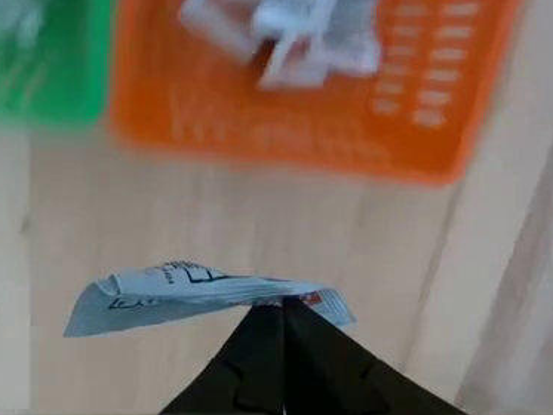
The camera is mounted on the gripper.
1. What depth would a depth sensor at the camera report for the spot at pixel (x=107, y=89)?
Approx. 12.1 centimeters.
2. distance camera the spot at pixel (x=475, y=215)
Approx. 23.8 centimeters.
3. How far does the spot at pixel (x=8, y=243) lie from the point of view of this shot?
Approx. 17.8 centimeters.
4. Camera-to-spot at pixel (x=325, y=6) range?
Approx. 17.0 centimeters.
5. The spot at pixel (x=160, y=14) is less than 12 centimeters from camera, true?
No.
